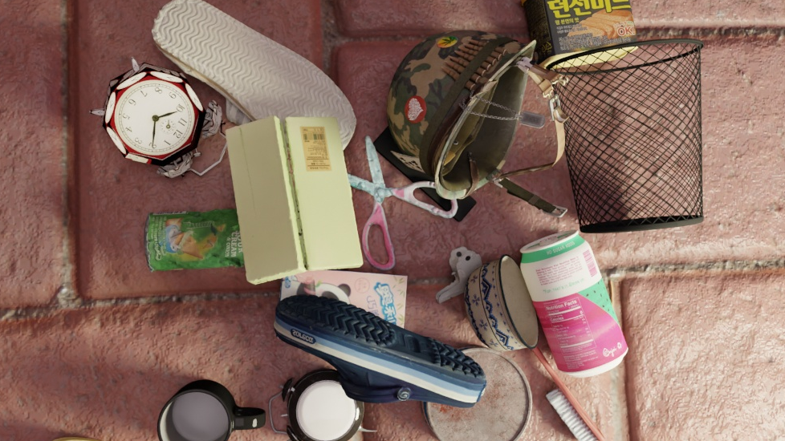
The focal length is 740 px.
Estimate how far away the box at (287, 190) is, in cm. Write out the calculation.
Edges: (274, 116), (299, 273)
Physical size parallel to the image plane ≈ 18.0 cm
Size in pixels = √((299 − 274)² + (273 − 116)²) = 159 px
Distance from the camera = focal length × physical size / size in pixels = 740 × 18.0 / 159 = 83.8 cm
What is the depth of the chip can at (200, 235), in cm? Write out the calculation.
Edges: (145, 244), (241, 239)
Physical size parallel to the image plane ≈ 11.3 cm
Size in pixels = √((241 − 145)² + (244 − 239)²) = 96 px
Distance from the camera = focal length × physical size / size in pixels = 740 × 11.3 / 96 = 87.1 cm
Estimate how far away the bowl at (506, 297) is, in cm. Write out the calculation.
Edges: (484, 264), (516, 350)
Physical size parallel to the image plane ≈ 11.0 cm
Size in pixels = √((516 − 484)² + (350 − 264)²) = 92 px
Distance from the camera = focal length × physical size / size in pixels = 740 × 11.0 / 92 = 88.5 cm
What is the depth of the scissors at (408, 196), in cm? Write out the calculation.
Edges: (365, 140), (458, 207)
Physical size parallel to the image plane ≈ 14.3 cm
Size in pixels = √((458 − 365)² + (207 − 140)²) = 115 px
Distance from the camera = focal length × physical size / size in pixels = 740 × 14.3 / 115 = 92.0 cm
